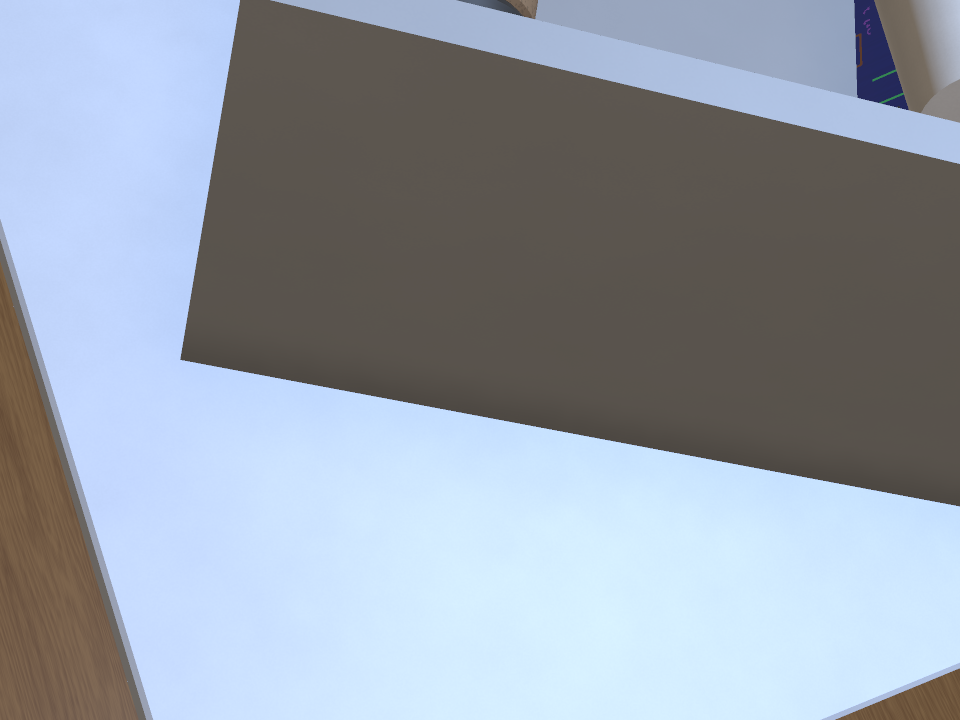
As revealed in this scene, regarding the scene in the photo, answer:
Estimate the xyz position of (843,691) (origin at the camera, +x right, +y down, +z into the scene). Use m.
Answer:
(0.141, 0.129, 0.559)

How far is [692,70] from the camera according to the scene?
0.379 metres

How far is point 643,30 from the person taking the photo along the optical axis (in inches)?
26.28

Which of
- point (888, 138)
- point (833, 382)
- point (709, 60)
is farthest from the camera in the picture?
point (709, 60)

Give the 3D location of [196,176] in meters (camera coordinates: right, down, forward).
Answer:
(-0.114, -0.074, 0.580)

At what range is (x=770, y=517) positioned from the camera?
1.910 ft

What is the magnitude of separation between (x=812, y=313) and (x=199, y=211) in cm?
24.7

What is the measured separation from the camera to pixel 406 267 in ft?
1.532

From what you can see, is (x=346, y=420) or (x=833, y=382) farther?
(x=346, y=420)

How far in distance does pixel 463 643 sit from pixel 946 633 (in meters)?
0.201

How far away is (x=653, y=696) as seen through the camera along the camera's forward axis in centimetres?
53.8

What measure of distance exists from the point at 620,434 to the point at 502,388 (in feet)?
0.192

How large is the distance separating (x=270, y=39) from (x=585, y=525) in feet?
0.851

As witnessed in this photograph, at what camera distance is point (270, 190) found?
1.419ft

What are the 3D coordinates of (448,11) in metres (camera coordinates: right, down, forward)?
(-0.008, -0.089, 0.367)

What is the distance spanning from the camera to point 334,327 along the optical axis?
0.510 metres

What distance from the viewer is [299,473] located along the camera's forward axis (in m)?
0.539

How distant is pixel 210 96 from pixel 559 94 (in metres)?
0.260

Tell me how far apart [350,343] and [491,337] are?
0.173 feet

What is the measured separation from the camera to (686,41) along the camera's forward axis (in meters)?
0.671

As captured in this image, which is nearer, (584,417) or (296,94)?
(296,94)

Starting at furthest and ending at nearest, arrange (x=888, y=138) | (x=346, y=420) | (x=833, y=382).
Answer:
(x=346, y=420) > (x=833, y=382) > (x=888, y=138)

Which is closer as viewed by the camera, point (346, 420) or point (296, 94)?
point (296, 94)
